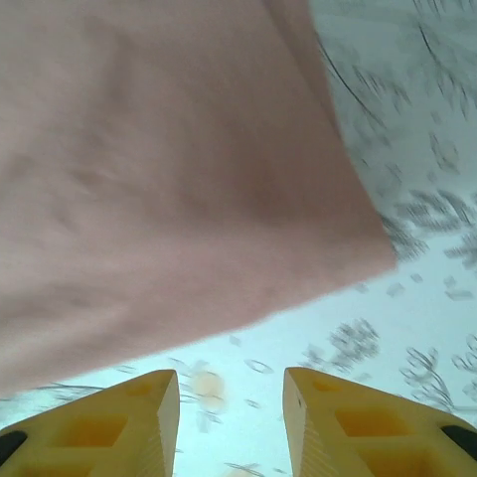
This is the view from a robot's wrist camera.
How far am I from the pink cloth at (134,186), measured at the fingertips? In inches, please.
3.6

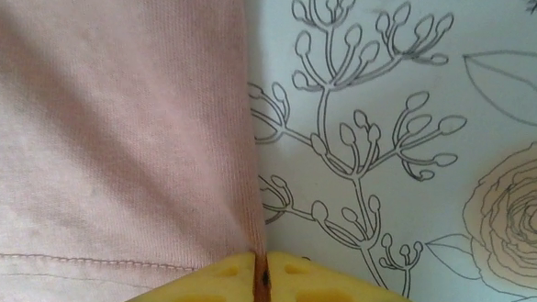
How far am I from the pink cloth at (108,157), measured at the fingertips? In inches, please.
2.0

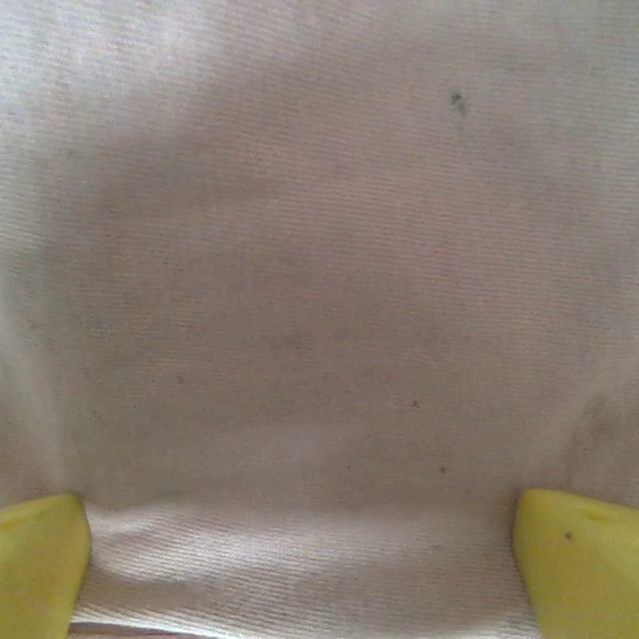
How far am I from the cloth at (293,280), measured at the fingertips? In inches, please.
1.7

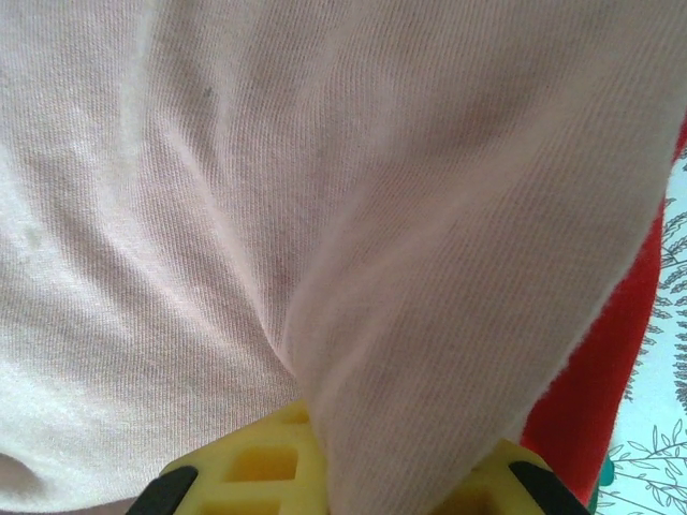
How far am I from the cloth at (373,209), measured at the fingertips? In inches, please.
1.9

